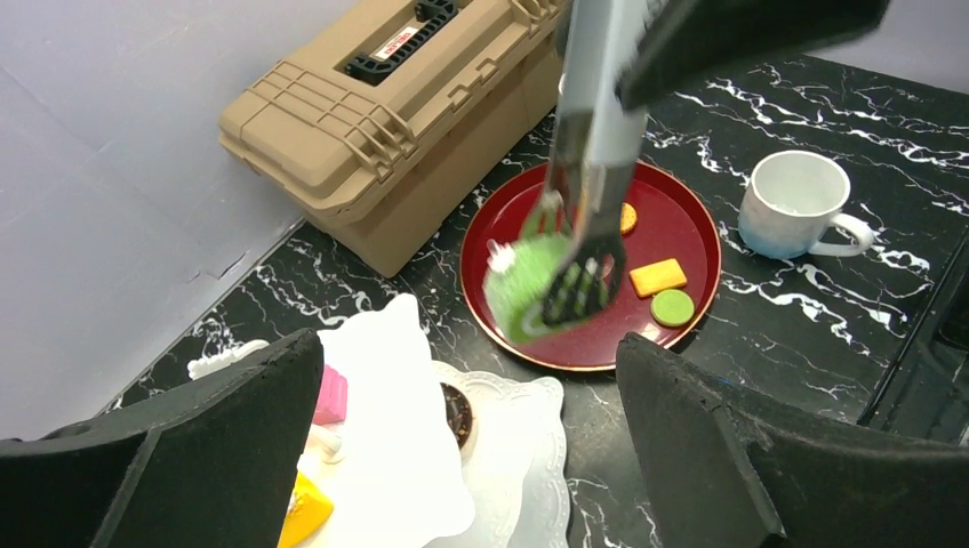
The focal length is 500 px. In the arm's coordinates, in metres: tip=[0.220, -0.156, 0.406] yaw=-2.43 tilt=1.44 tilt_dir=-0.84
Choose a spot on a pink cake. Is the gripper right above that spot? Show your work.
Pink cake: at (331, 402)
Going straight down, the gripper lands at: (552, 504)
Offset right in the image ≈ -0.108 m
Offset up in the image ≈ 0.027 m
Image right, in the arm's axes = (cos(yaw), sin(yaw)) = (cos(-2.43), sin(-2.43)) = (-0.757, -0.653)
Image up, in the arm's axes = (-sin(yaw), cos(yaw)) = (0.653, -0.757)
Move = offset right * image right + offset up * image up = -0.108 * (-0.757, -0.653) + 0.027 * (0.653, -0.757) = (0.099, 0.050) m
New position = tip + move = (0.220, -0.156) + (0.099, 0.050) = (0.319, -0.106) m
Distance to move = sqrt(0.099^2 + 0.050^2) = 0.111 m
Lined up (within 0.02 m)? 0.111 >= 0.02, so no
